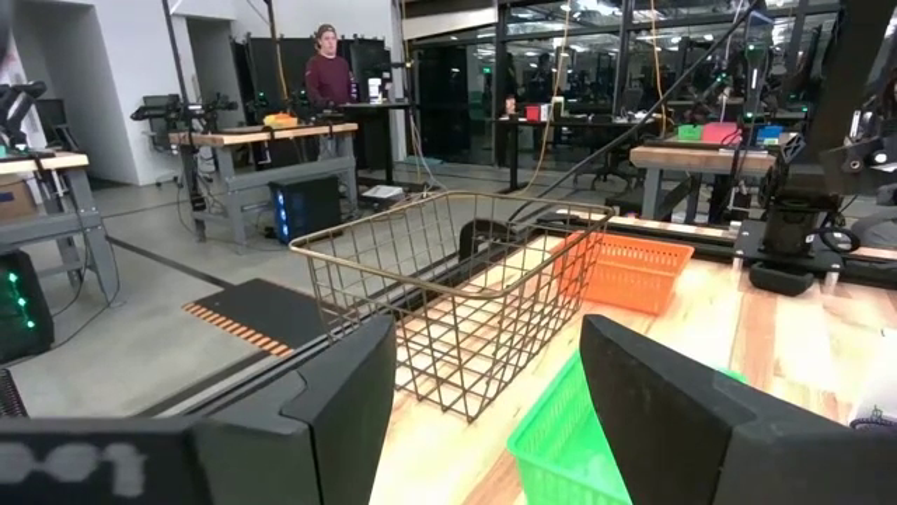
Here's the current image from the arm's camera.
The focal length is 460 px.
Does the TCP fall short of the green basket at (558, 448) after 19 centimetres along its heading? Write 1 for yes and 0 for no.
0
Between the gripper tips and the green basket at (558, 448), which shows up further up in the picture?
the gripper tips
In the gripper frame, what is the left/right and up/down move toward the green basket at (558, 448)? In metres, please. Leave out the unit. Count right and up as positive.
(0.063, -0.176)
